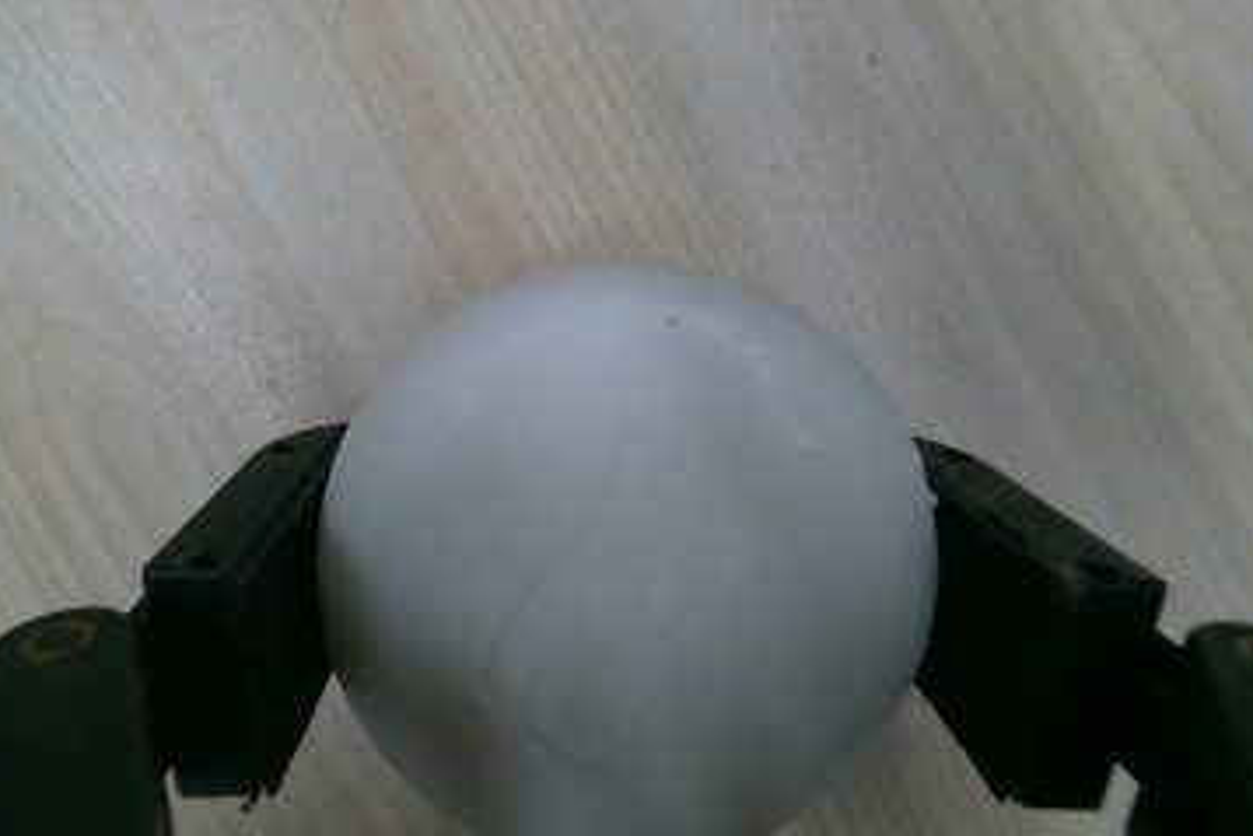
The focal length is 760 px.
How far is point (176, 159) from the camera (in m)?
0.103
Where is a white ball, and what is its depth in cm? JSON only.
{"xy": [628, 522], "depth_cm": 6.7}
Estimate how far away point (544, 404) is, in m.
0.069
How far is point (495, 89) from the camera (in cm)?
10.2
